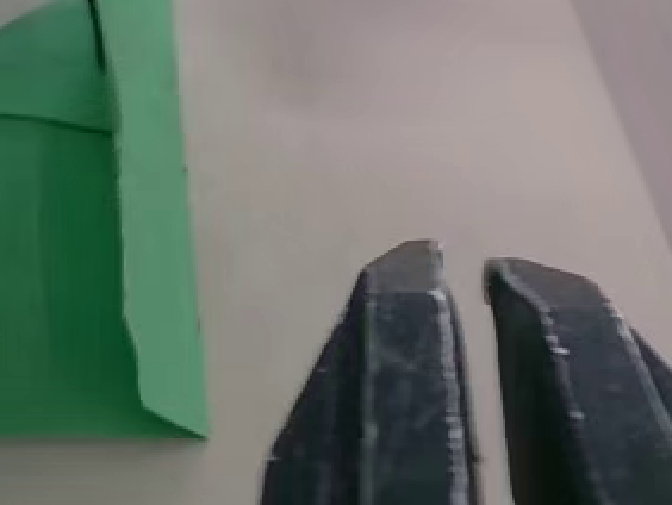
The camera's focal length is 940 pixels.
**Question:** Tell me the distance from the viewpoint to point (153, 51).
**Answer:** around 244 mm

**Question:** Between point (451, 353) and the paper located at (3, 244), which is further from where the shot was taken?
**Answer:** the paper located at (3, 244)

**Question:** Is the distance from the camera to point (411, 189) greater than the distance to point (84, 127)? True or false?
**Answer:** true

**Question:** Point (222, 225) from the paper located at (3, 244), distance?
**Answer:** around 51 mm

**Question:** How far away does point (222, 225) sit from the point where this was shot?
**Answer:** around 230 mm

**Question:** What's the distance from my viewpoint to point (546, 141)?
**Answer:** around 309 mm

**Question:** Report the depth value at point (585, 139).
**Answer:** around 320 mm

